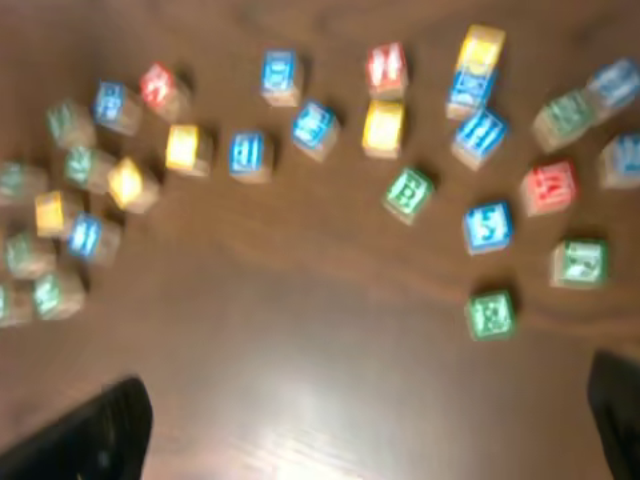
[request] In this image, how far are the gripper's fingertips from the yellow-topped cube at (386, 115)?
[reply] about 307 mm
[request] Which way to the green block at (488, 307) from the tool tip, left or right?
[reply] right
[request] Distance from the end of the fingers to the blue block at (486, 219), please.
[reply] about 273 mm
[request] By how much, and which way, is the blue cube at (480, 134) off to the side of the gripper?
[reply] right: 101 mm
[request] What is the depth gap between the gripper fingertips and the green block at (488, 307), along the approach direction only?
[reply] about 211 mm
